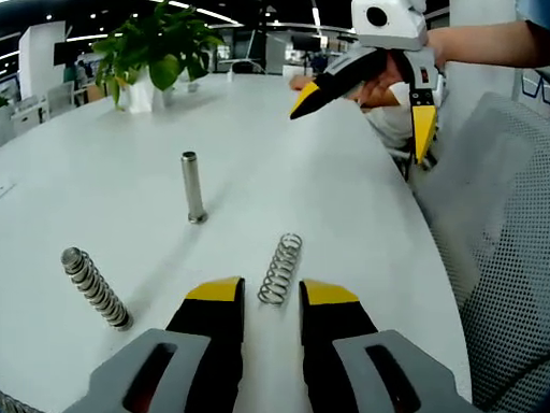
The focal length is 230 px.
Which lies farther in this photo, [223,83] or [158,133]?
[223,83]

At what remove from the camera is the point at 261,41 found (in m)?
1.458

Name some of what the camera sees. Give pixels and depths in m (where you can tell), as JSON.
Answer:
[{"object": "mesh chair", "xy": [531, 255]}, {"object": "bare metal pin", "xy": [193, 188], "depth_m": 0.162}]

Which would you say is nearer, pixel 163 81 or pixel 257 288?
pixel 257 288

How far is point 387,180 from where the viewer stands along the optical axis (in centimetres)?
25.9

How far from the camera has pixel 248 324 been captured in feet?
0.374

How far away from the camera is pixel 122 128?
378 mm

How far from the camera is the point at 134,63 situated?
0.366m

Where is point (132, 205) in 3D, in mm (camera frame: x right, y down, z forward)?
(-134, 3, 186)

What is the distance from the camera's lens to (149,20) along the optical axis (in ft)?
1.083

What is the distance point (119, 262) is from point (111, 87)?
555 millimetres

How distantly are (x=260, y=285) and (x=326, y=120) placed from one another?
42.2 centimetres

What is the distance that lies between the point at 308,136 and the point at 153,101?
16.20 inches

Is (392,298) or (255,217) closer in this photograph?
(392,298)

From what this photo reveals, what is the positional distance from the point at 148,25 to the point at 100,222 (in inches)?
18.61

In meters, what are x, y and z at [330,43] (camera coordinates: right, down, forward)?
(1.445, -4.010, 4.508)

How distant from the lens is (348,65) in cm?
20.7

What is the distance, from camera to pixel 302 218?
0.631 ft
